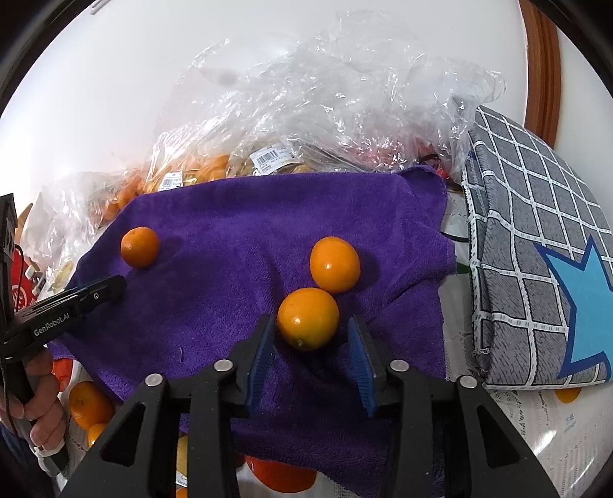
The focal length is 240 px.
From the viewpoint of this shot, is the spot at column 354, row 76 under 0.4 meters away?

Yes.

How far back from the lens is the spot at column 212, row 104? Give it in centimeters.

About 26.9 centimeters.

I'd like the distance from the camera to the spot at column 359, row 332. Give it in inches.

About 3.8 inches.

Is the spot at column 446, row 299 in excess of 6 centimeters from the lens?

Yes.

